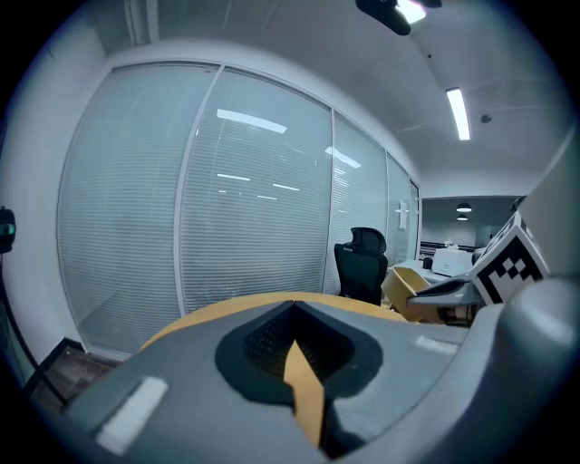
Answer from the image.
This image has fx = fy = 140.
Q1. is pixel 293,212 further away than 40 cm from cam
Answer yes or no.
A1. yes

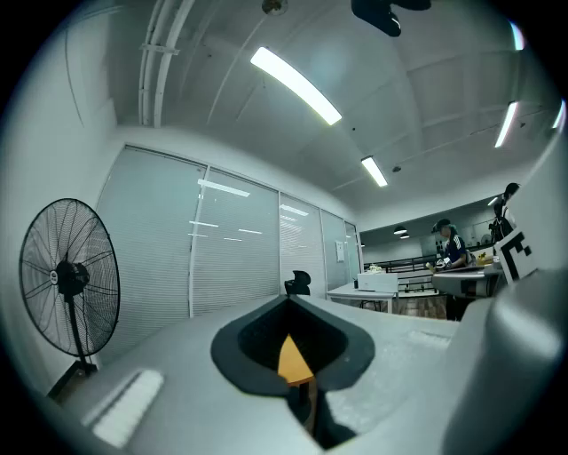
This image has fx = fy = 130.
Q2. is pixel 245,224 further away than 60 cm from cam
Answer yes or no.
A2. yes

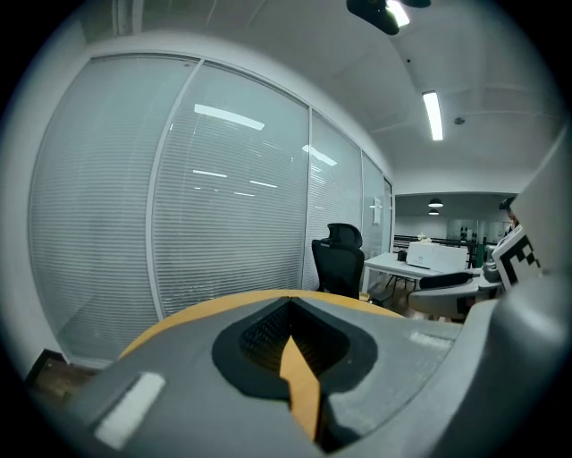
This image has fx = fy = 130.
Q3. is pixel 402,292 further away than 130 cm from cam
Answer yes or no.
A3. yes

